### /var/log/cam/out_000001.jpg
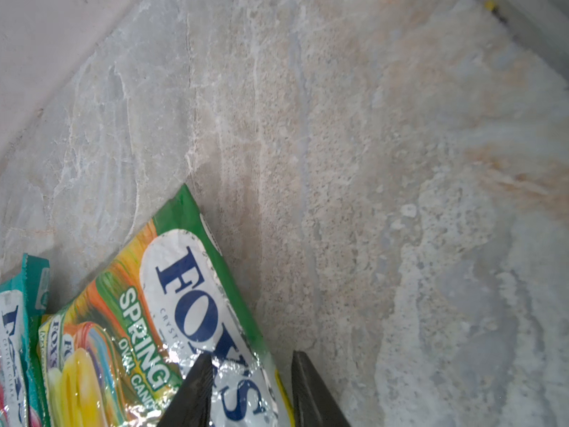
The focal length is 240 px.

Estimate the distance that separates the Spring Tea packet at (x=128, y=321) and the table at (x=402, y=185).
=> around 14.2 cm
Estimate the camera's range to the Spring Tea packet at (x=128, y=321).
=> around 10.3 cm
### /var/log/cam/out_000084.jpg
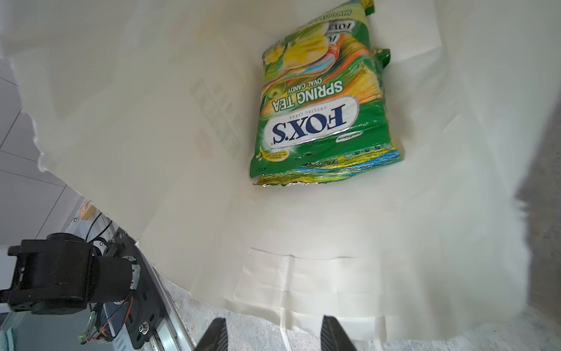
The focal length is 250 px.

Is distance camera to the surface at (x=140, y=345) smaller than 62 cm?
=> yes
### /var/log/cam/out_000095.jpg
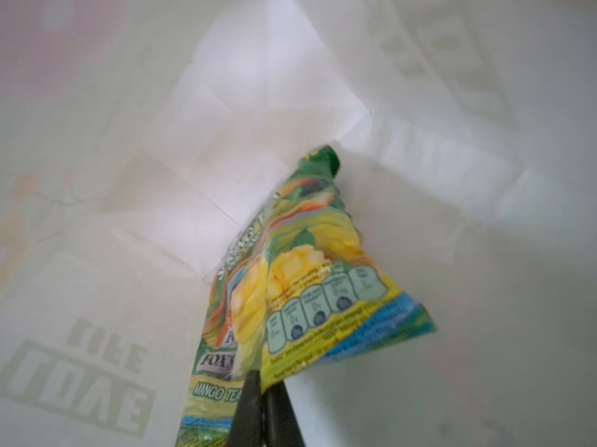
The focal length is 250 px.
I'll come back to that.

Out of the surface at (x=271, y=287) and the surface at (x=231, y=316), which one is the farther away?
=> the surface at (x=231, y=316)
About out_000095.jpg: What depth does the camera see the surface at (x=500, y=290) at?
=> around 14.5 cm
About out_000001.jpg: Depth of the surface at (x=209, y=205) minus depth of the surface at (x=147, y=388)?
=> around 4.9 cm
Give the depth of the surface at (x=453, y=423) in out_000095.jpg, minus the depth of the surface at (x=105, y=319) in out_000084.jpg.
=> -24.2 cm
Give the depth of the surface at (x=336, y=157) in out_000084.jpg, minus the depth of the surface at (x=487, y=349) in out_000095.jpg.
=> 8.7 cm
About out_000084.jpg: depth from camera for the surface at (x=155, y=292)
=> around 35.7 cm
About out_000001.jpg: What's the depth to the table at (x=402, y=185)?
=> around 12.1 cm
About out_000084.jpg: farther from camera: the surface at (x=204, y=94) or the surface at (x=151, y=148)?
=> the surface at (x=204, y=94)
